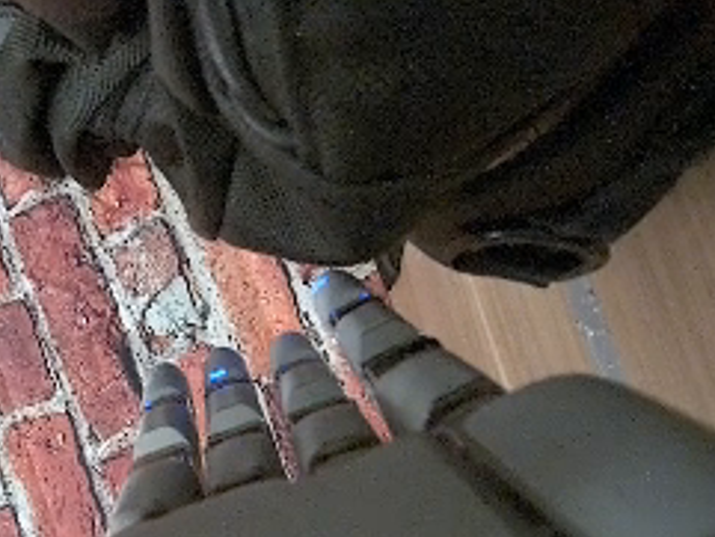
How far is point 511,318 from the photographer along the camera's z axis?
33.8 centimetres

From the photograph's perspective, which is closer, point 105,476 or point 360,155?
point 360,155

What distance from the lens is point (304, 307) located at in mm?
529

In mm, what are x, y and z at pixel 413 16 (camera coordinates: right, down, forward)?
(5, -25, 80)

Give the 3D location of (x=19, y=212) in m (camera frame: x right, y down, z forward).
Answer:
(-0.279, -0.047, 0.506)

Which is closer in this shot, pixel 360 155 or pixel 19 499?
pixel 360 155

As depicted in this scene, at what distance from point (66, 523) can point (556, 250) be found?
0.445 meters

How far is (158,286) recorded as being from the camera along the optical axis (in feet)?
1.699

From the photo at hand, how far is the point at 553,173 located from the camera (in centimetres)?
16.3

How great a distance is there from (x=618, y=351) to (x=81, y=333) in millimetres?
389

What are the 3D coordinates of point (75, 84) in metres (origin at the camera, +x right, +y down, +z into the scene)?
(-0.074, -0.046, 0.167)

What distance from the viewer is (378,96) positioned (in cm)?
8.9

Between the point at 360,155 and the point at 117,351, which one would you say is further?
the point at 117,351

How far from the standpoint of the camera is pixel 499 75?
0.094 m

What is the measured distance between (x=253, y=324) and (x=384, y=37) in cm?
45.7

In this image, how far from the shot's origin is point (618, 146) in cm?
16.1

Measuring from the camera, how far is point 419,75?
0.089 meters

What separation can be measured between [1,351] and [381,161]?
491 millimetres

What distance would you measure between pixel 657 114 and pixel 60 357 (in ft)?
1.513

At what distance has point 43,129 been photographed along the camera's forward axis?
0.189 metres

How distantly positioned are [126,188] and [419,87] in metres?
0.473
